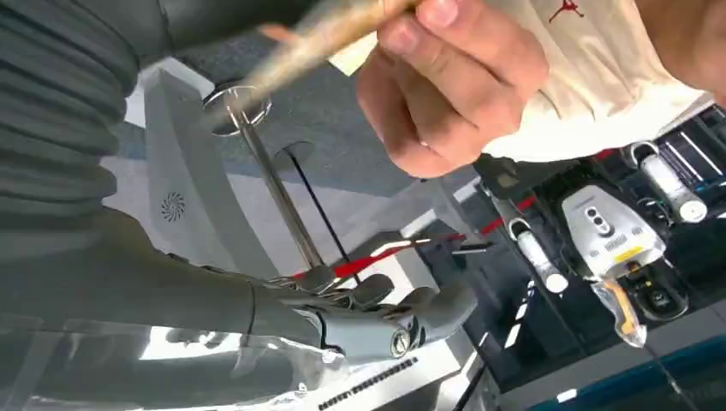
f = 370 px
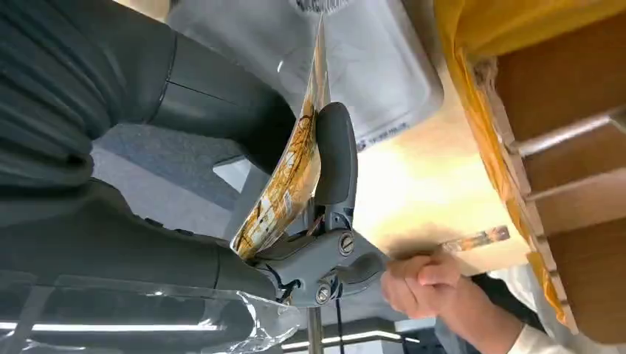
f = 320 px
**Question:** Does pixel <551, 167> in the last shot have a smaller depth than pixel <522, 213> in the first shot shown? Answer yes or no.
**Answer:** Yes.

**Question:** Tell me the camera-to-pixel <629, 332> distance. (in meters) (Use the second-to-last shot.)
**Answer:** Approximately 1.51 m.

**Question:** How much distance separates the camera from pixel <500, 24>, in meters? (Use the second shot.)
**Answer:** Approximately 0.11 m.

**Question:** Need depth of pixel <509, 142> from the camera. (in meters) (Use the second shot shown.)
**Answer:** Approximately 0.11 m.

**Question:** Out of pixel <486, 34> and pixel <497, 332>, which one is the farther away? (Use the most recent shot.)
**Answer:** Pixel <497, 332>.

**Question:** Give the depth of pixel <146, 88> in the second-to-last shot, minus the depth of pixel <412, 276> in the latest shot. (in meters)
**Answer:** 0.87 m.

